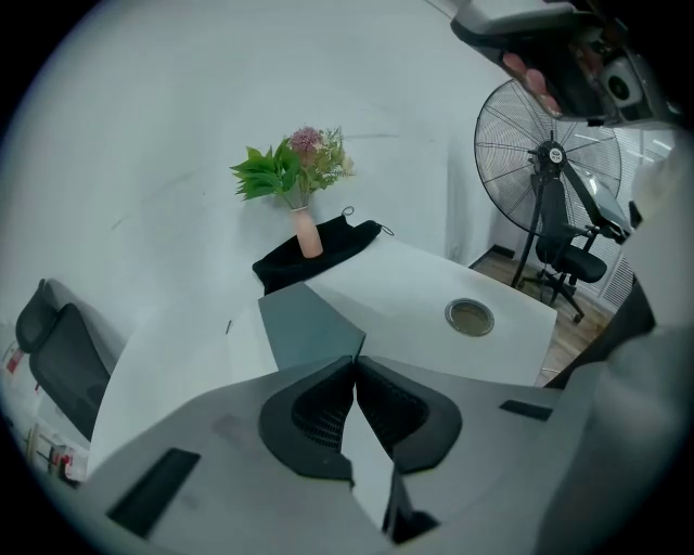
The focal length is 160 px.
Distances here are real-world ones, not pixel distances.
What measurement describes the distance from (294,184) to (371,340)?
1.179ft

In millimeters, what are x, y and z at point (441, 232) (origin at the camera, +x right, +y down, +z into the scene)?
(539, -255, 870)

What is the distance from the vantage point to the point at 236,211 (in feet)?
1.25

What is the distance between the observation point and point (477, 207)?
1003mm

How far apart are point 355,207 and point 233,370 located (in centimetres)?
55.9

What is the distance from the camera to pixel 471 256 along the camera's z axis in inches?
48.30

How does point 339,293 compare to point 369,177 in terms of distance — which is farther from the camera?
point 369,177

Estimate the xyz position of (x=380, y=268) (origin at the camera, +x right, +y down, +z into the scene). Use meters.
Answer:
(0.061, -0.015, 0.326)

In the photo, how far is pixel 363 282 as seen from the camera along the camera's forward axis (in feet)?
0.97

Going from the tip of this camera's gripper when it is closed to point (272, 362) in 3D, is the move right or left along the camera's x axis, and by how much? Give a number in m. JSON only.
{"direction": "left", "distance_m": 0.106}

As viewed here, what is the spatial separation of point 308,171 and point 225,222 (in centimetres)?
27.0

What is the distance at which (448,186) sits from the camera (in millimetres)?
754

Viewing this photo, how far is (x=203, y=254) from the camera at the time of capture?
0.37 metres

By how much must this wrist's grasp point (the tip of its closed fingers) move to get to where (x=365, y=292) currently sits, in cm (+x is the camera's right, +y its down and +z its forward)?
(1.9, -2.6, 16.3)

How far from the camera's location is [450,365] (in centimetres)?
14.4

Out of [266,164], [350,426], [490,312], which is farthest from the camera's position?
[266,164]

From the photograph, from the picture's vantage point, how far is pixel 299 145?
267 mm

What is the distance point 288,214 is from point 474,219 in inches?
51.02

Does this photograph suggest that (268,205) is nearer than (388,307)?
No

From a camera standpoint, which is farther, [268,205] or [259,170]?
[268,205]

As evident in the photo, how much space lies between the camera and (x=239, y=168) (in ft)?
0.80

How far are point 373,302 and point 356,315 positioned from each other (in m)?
0.04

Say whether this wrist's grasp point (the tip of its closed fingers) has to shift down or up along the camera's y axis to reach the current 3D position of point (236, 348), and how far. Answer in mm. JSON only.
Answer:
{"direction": "down", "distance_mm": 57}

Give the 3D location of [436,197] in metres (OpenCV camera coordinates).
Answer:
(0.444, -0.402, 0.737)

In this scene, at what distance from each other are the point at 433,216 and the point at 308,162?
711 millimetres

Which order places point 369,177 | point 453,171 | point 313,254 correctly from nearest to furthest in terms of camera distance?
point 313,254 < point 369,177 < point 453,171

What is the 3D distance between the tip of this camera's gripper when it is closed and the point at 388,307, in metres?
0.13
